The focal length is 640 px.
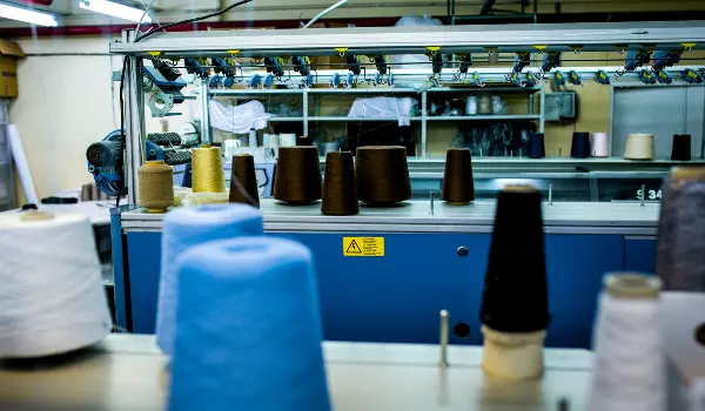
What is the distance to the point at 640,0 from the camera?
626 cm

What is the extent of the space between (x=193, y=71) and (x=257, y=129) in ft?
10.0

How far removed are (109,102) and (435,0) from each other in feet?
11.5

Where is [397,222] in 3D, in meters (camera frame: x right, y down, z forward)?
(0.14, 0.05, 2.01)

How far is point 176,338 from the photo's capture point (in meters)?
0.66

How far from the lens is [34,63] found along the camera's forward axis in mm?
6781

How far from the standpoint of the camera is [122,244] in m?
2.15

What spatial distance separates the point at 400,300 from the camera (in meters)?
2.05

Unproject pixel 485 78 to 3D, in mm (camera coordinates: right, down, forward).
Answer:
(987, -944, 4734)

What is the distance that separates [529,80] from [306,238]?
2657 millimetres

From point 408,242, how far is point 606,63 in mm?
4827

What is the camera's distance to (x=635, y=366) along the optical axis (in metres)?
0.59

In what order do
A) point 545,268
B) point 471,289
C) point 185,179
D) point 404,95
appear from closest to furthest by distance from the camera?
point 545,268 → point 471,289 → point 185,179 → point 404,95

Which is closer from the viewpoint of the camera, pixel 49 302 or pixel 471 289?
pixel 49 302

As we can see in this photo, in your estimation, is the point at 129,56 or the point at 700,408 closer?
the point at 700,408

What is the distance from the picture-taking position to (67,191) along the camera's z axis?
547cm

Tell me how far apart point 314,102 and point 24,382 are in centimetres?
535

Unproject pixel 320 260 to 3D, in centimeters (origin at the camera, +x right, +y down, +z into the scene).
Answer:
(-10, 18, 207)

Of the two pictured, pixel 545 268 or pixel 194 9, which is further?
pixel 194 9

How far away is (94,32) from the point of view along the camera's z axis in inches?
260

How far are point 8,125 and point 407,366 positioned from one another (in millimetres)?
6918

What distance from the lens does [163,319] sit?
917mm

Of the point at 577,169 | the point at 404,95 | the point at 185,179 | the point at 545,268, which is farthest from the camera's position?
the point at 404,95
